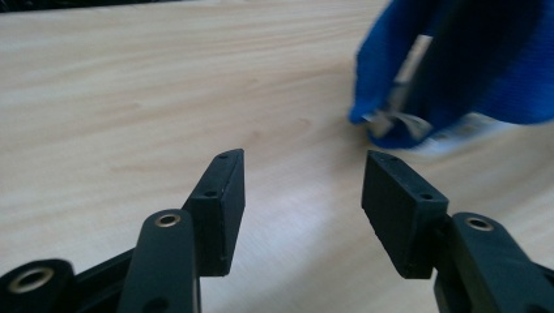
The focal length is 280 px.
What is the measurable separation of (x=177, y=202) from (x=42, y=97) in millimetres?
146

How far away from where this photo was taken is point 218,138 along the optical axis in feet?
0.668

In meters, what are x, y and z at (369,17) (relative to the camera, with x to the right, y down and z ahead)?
(0.119, -0.181, 0.365)

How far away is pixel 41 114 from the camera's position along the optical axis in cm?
20.2

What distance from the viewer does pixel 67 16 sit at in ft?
0.957

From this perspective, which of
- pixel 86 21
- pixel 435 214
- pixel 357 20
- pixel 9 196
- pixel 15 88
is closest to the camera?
pixel 435 214

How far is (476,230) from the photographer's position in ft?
0.209

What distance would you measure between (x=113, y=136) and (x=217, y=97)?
0.271ft

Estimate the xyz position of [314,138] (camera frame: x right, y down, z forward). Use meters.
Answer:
(0.028, -0.013, 0.213)

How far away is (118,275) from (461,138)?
24.5 cm

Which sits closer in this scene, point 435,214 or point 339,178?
point 435,214

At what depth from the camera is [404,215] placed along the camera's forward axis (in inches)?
3.00

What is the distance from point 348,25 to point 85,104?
29.3 centimetres

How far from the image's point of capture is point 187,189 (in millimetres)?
174

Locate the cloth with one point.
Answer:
[472,67]

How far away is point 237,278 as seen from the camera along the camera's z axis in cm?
14.4

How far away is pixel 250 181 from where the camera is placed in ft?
0.598

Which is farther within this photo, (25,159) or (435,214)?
(25,159)
